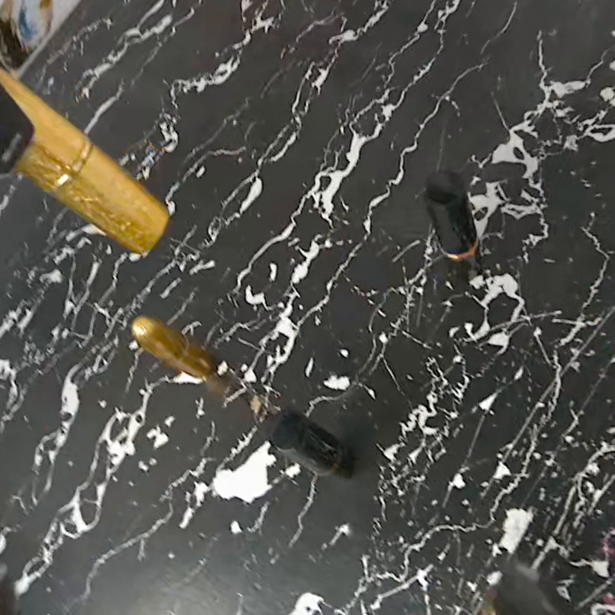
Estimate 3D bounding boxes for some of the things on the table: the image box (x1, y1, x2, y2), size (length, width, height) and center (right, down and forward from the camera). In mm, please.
gold cap: [132, 316, 217, 381], [18, 15, 69], [-76, 25, 357] mm

